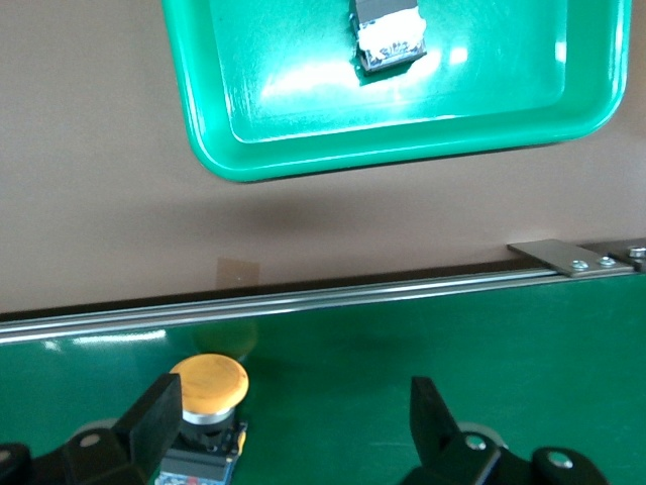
To be in the horizontal centre of the wrist-camera image, the yellow-capped button would need to be nudged to the right.
Gripper direction (vertical, image) to get closer to the green tray at <279, 101>: up.
The sideways direction that takes the gripper away from the green tray at <279, 101> is right.
